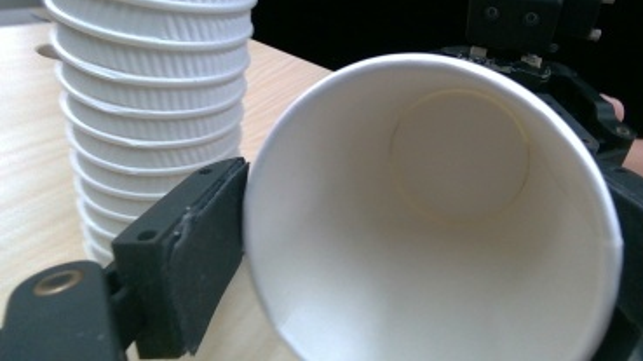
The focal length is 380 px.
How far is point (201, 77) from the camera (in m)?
0.157
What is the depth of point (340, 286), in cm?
8.9
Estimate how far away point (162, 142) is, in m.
0.162
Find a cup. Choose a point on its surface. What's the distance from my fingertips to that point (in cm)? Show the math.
Where the fingertips would meet: at (401, 177), depth ≈ 11.4 cm
Cup: at (413, 285), depth ≈ 9.5 cm
Forward = object depth - fingertip depth = 9.5 - 11.4 = -1.9 cm
Right of the fingertips ≈ 0.2 cm
Down from the fingertips ≈ 2.6 cm
Distance = sqrt(forward^2 + right^2 + down^2) = sqrt((-1.9)^2 + 0.2^2 + 2.6^2) = 3.2 cm
